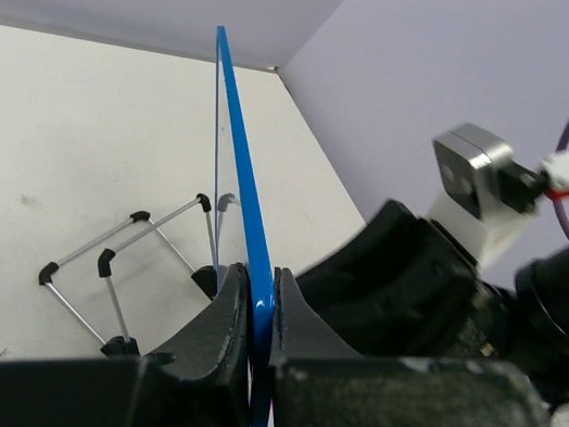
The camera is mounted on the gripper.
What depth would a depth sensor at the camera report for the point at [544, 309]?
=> 23.9 centimeters
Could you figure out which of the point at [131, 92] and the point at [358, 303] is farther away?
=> the point at [131, 92]
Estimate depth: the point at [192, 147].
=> 67.1 centimeters
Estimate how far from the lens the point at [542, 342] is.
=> 25.6 centimeters
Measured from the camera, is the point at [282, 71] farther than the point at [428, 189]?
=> yes
